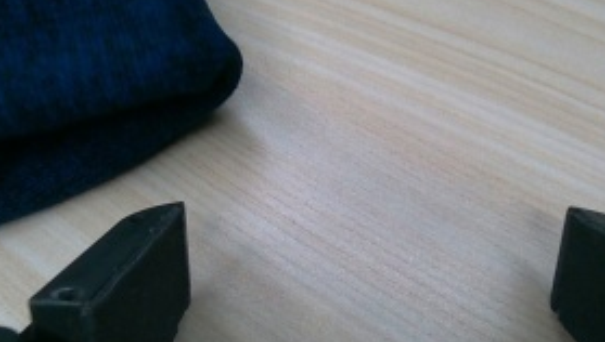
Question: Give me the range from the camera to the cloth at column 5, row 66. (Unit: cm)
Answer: approx. 13.1 cm

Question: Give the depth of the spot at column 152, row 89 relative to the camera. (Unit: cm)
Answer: approx. 12.8 cm

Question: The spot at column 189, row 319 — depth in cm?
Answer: approx. 10.5 cm

